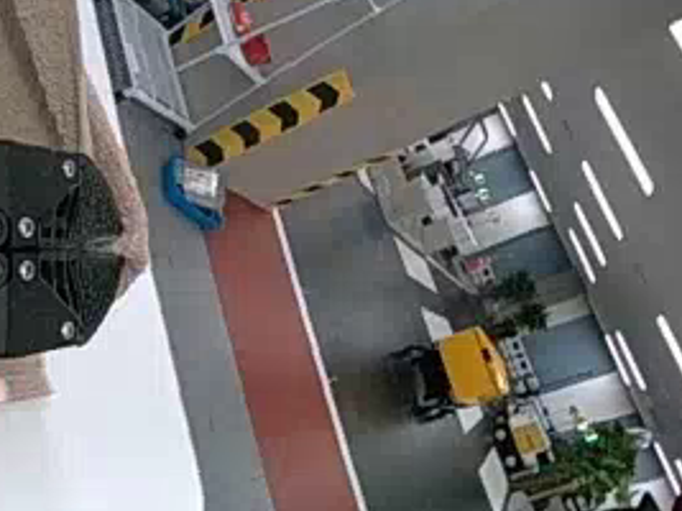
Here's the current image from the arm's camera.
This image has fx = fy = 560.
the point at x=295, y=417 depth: 2.5 m
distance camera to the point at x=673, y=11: 2.5 m
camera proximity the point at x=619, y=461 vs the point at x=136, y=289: the point at x=136, y=289
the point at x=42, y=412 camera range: 0.3 m
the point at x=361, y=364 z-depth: 3.8 m
